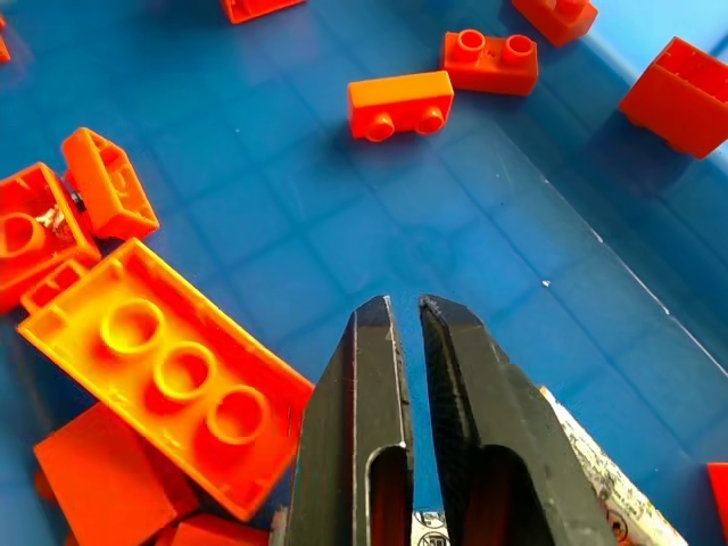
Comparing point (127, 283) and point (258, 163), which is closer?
point (127, 283)

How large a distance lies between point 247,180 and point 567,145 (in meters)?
0.113

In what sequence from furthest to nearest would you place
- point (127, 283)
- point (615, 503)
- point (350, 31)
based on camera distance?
point (350, 31) > point (127, 283) > point (615, 503)

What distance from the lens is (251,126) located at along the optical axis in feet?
0.531

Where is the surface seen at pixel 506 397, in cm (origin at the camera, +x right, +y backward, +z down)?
(2.1, -6.3, 1.8)

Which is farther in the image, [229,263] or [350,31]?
[350,31]

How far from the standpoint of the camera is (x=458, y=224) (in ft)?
0.483

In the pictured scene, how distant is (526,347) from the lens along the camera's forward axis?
0.430 feet

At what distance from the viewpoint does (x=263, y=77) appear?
0.171 m

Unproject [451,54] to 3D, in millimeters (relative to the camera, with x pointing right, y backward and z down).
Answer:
(33, -161, -79)

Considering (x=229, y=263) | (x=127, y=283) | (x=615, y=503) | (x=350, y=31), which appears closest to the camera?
(x=615, y=503)

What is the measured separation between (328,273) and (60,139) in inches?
4.30

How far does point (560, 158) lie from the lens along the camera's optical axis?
157mm

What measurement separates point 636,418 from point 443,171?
0.095 metres

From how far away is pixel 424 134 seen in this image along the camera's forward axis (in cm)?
15.9

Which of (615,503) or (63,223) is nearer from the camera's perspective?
(615,503)

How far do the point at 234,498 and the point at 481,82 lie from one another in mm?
154

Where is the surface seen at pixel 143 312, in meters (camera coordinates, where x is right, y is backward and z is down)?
(-0.052, -0.109, 0.010)

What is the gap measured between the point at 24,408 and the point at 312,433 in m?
0.099

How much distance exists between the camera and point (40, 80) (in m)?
0.170

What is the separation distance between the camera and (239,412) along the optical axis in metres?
0.105

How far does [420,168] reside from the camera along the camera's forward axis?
155mm

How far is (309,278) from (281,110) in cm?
6.8
